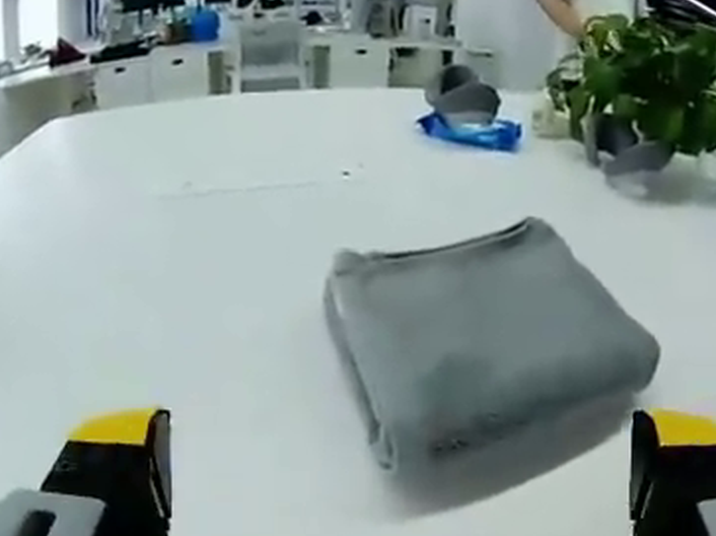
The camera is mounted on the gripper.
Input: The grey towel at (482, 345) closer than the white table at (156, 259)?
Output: yes
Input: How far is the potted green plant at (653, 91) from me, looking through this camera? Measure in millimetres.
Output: 493 millimetres
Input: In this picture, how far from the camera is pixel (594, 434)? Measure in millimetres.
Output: 205 millimetres
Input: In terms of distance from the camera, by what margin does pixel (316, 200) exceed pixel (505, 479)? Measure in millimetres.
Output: 272 millimetres
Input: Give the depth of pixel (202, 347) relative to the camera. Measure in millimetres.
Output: 270 millimetres
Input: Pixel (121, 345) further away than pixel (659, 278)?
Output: no
